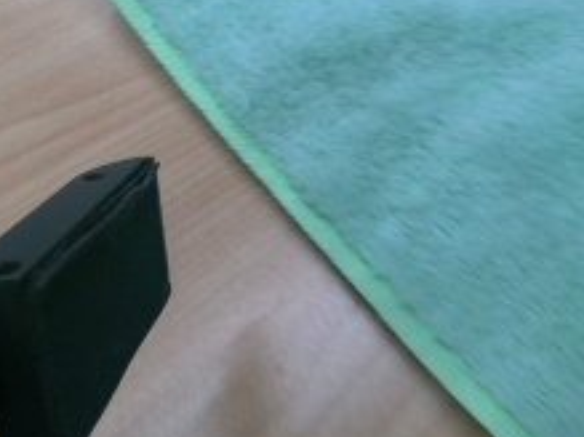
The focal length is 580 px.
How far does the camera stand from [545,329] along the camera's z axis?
127mm

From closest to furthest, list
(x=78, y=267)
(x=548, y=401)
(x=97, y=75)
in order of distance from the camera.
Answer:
(x=78, y=267) < (x=548, y=401) < (x=97, y=75)

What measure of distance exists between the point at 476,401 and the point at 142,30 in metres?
0.142

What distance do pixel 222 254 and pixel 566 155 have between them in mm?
92

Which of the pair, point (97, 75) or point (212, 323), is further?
point (97, 75)

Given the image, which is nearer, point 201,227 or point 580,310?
point 580,310

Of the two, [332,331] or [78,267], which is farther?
[332,331]

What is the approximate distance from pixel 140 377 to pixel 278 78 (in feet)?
0.287

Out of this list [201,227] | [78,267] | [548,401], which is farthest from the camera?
[201,227]

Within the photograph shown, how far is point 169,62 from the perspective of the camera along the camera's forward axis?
17.4 cm

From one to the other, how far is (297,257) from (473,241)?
43 mm

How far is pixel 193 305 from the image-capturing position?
0.462 ft

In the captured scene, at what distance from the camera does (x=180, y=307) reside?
0.463ft

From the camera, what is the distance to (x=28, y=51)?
18.3 cm

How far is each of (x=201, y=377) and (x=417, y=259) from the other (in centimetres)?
5.6

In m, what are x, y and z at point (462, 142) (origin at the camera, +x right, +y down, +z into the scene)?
(0.046, -0.020, 0.151)

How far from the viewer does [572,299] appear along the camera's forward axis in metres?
0.129

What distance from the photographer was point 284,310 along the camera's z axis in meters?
0.137

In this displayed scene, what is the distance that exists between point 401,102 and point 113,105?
0.267 feet

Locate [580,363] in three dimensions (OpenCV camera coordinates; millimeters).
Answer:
(64, 32, 122)

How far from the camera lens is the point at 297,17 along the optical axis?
0.177m

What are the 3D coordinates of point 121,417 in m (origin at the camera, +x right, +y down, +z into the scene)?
(-0.036, 0.043, 0.132)

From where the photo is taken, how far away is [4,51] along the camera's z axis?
0.185 meters
